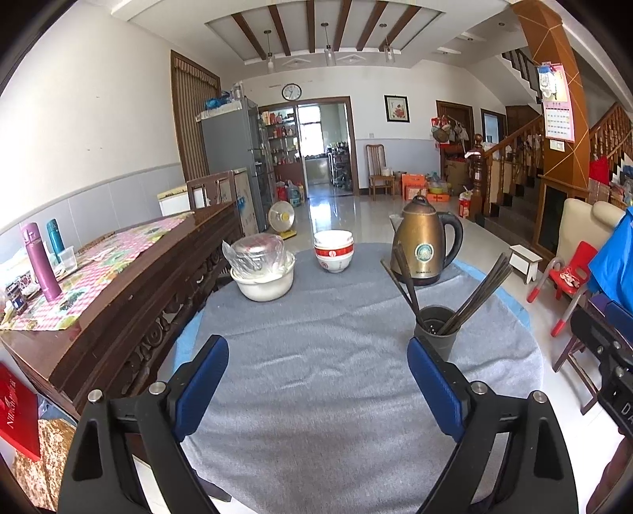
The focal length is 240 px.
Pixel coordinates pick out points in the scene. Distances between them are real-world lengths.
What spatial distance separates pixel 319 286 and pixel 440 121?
5130 mm

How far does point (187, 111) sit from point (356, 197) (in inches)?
132.81

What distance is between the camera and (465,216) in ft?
9.74

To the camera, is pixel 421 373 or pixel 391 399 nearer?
pixel 421 373

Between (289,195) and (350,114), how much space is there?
6.656ft

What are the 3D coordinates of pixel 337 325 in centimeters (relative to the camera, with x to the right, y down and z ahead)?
(4.8, 12.1, 53.5)

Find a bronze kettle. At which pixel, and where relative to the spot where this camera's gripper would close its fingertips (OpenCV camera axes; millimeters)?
(423, 248), offset (279, -92, 454)

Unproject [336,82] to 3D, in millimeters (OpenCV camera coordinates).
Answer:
(384, -3576, 3588)

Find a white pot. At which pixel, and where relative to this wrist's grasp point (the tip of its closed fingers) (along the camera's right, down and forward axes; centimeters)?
[262, 272], offset (-13.2, -3.1, 46.7)

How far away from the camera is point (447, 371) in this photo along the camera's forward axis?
0.256 feet

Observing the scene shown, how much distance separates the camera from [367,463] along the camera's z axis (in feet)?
0.83

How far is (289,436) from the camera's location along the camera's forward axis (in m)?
0.31

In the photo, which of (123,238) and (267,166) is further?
(267,166)

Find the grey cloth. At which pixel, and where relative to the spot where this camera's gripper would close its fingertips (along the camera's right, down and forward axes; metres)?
(316, 356), offset (0.002, 0.133, 0.331)

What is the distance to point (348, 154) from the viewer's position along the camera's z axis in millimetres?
4530

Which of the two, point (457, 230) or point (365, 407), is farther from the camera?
point (457, 230)

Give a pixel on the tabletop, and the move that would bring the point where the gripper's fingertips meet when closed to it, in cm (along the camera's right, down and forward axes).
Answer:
[510,300], offset (52.5, 4.4, 36.7)

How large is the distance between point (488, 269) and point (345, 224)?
188.2 cm

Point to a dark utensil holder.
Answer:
(435, 332)

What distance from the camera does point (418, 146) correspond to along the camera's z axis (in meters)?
4.17

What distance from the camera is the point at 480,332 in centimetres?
43.6

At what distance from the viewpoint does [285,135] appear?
4.16 metres
